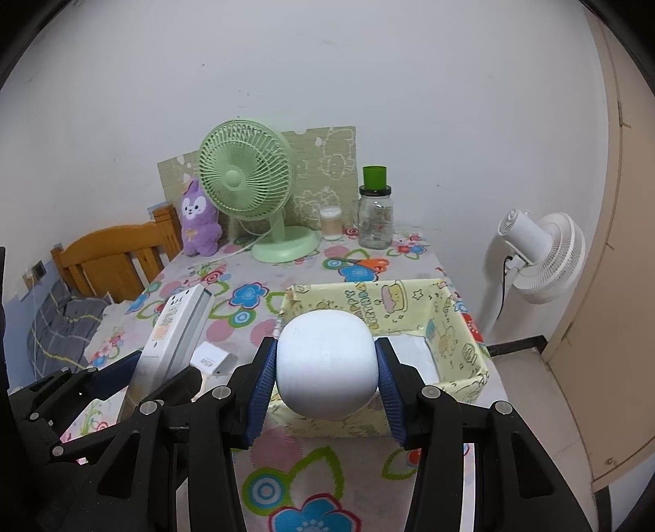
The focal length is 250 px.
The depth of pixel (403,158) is 58.7 cm.
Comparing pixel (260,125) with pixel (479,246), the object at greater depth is pixel (479,246).
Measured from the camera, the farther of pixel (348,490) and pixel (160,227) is pixel (160,227).
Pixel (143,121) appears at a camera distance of 50.5 cm.
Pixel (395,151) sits 57.8 cm from the camera.
